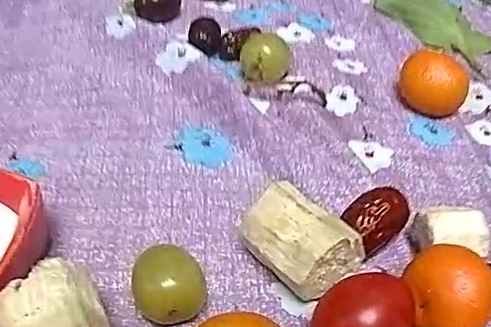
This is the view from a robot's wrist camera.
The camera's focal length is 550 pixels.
Moving the center of a region of interest from the tomato near <364, 319> over to the green grape near <170, 290>, is the horizontal move to the right or left?

Left

If a sheet slid horizontally across the camera's lens and covered the tomato near <364, 319> before the green grape near <170, 290>, which side did it come in from, left or right?

Right

